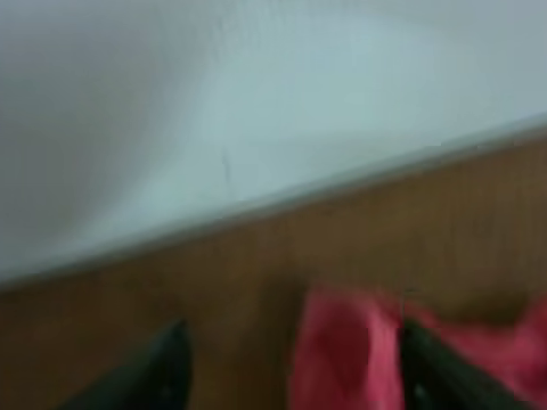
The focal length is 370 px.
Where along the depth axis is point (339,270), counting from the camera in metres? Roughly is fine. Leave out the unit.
0.14
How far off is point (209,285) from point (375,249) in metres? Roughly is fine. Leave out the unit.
0.07
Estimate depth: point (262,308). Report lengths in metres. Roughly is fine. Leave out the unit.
0.14
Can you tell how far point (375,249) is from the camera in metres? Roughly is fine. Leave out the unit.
0.14
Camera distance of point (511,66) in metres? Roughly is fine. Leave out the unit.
0.13
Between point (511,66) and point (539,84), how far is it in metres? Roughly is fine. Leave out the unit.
0.02
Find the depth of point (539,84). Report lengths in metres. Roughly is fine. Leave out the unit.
0.14
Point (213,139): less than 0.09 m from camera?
No
